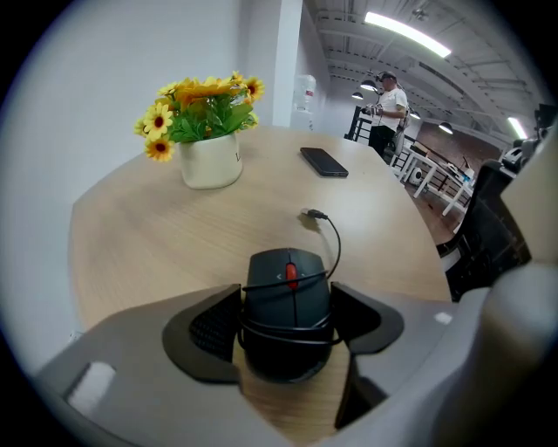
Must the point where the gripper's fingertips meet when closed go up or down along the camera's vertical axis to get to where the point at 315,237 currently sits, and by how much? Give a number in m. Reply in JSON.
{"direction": "up", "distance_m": 0.036}

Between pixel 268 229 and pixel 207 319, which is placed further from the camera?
pixel 268 229

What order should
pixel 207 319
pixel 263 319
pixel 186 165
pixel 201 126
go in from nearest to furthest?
pixel 207 319
pixel 263 319
pixel 201 126
pixel 186 165

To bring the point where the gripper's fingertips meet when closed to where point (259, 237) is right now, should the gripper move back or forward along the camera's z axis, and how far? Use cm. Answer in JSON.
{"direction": "forward", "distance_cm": 3.6}

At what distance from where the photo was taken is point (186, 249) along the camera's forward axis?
0.422 feet

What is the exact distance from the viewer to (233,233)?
147mm

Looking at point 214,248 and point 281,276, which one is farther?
point 214,248

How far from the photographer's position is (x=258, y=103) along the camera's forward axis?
0.866 m

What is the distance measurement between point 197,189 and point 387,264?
0.983 feet

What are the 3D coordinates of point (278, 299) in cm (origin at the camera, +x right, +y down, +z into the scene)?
(-0.2, 5.7, 8.9)

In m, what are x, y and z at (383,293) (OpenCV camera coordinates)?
(0.103, 0.073, 0.104)

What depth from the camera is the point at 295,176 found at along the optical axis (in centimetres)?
24.4

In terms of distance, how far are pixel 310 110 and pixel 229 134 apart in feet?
6.115

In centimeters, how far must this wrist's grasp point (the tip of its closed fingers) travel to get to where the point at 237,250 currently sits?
6.3

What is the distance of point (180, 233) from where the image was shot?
142mm

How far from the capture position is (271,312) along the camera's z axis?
0.084 metres

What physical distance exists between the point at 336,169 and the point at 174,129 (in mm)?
289

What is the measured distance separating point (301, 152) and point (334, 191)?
19.9cm

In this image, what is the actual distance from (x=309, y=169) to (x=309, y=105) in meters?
1.778

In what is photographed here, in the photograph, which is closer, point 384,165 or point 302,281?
point 302,281

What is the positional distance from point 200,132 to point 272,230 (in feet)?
0.553

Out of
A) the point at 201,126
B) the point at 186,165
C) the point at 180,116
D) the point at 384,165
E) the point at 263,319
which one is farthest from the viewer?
the point at 384,165

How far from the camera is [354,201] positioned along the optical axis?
20.3cm

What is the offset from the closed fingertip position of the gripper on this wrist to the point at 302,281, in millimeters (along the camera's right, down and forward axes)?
(9, -7, -14)

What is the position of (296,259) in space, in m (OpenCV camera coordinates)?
(0.012, 0.031, 0.104)

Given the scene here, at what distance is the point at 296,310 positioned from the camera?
0.084 m

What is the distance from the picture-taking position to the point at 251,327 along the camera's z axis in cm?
8.2
